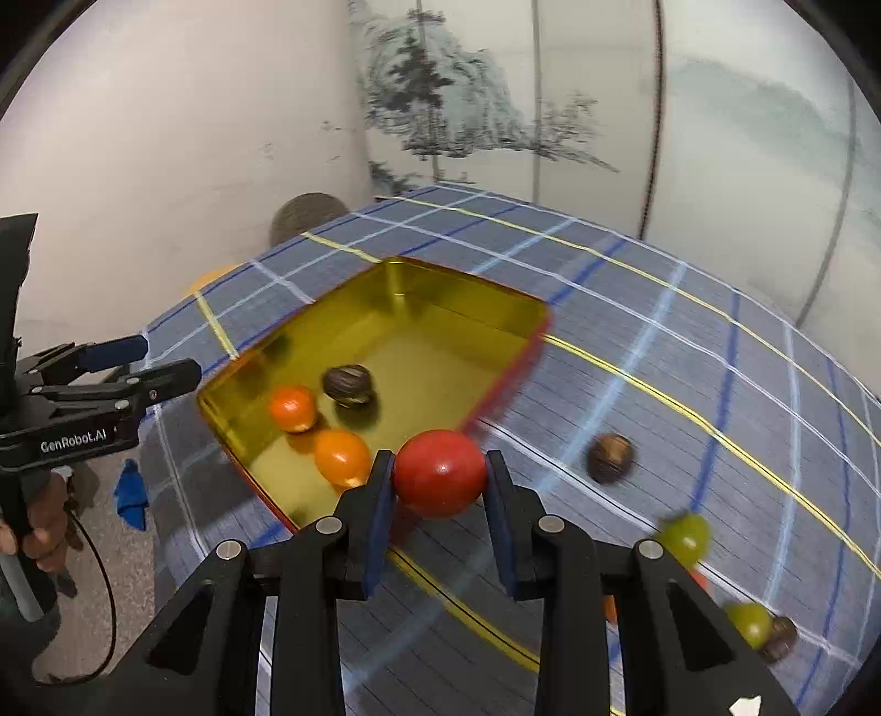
Question: Adding atmospheric haze in post, where far objects fade toward gray, which of the red tomato at x=439, y=476 or the dark wrinkled fruit at x=347, y=384 would keep more of its original color?
Answer: the red tomato

Question: If the dark wrinkled fruit at x=347, y=384 gets picked up only if it is not closer to the camera than the red tomato at x=439, y=476, does the dark wrinkled fruit at x=347, y=384 get picked up?
Answer: yes

